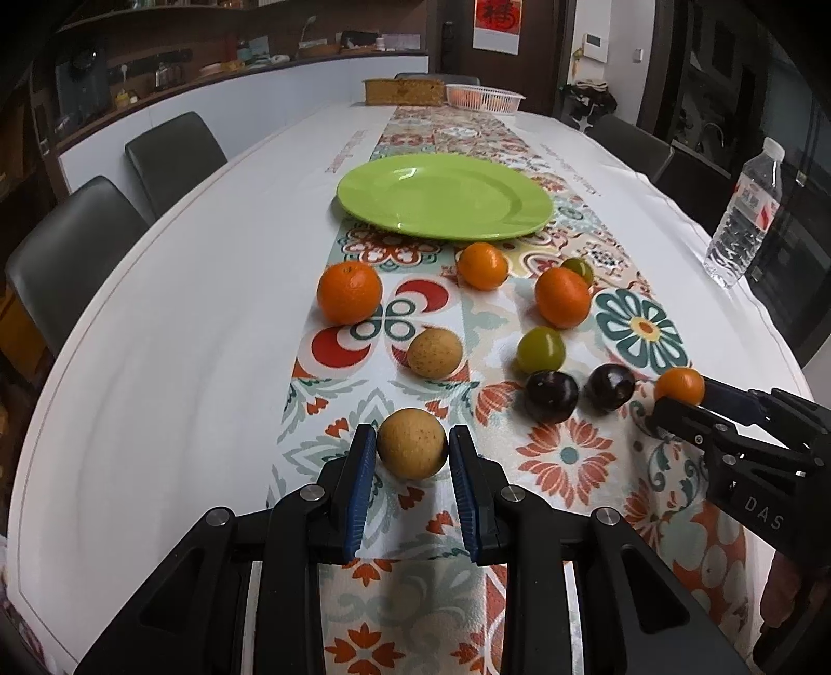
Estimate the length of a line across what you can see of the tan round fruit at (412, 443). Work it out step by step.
True size ≈ 2.8 cm
Opposite edges: (412, 408), (412, 480)
Size in the image = 480 − 408 = 72 px
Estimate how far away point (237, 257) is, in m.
0.24
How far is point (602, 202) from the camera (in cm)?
34.5
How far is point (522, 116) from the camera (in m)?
0.79
